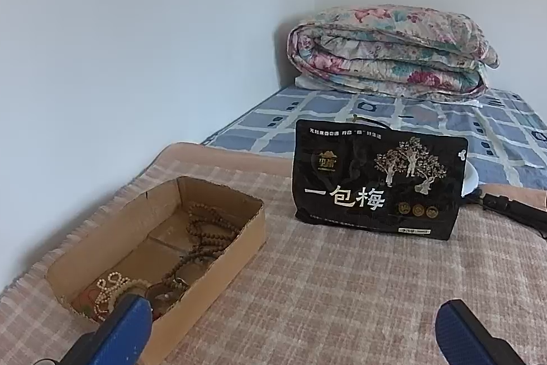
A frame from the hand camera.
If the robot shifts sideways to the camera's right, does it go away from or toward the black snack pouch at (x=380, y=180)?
toward
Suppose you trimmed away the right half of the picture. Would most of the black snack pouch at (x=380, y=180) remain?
no
